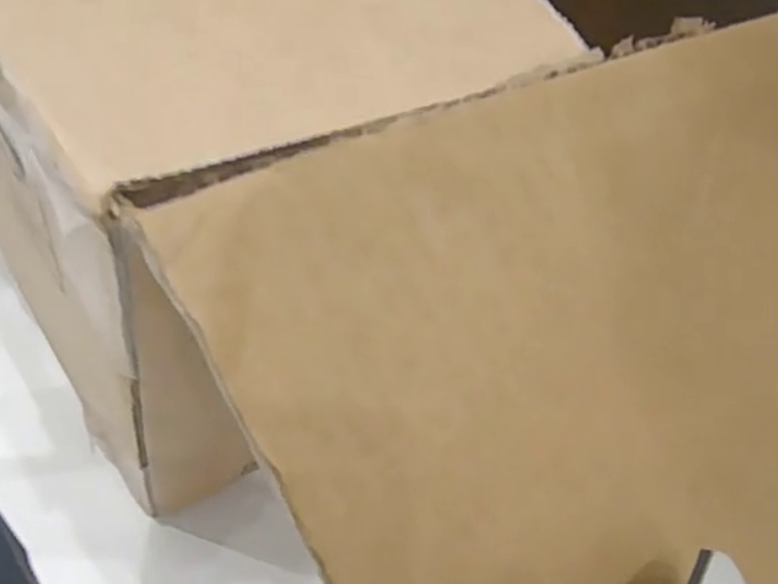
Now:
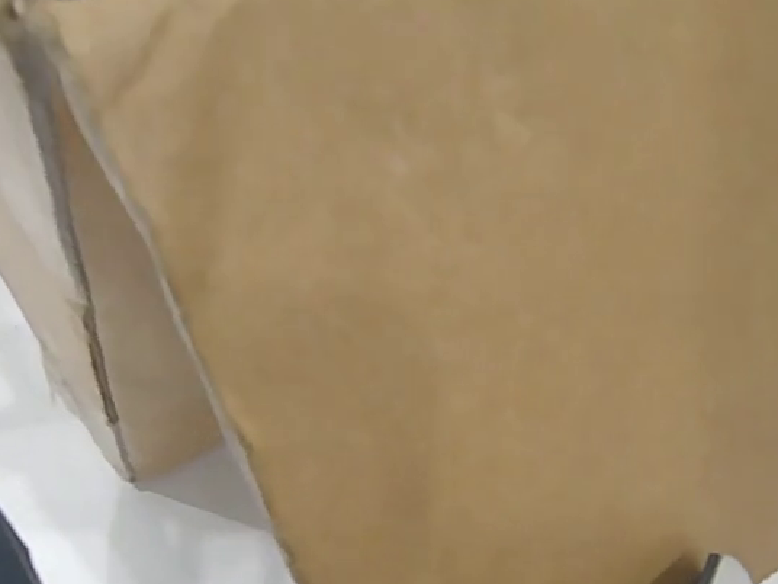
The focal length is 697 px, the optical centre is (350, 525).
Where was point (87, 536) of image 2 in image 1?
[113, 566]
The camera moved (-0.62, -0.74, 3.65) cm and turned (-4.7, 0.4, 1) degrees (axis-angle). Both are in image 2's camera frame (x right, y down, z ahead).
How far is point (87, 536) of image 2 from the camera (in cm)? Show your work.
Same point in image 1: (113, 566)
Lens distortion: small
Without the rotation = (113, 566) rotated by (4.7, -0.4, -1) degrees = (108, 513)
Shift in y = 513 - 536 = -23 px
Pixels from centre = 513 - 525 = -12 px
Depth = (focal length * move down - pixels from centre * move ahead) / shift = (697 * (-0.74) - (-12) * 3.65) / (-23) = (-515.78 - (-43.8)) / (-23) = -471.98 / (-23) = 20.5 cm
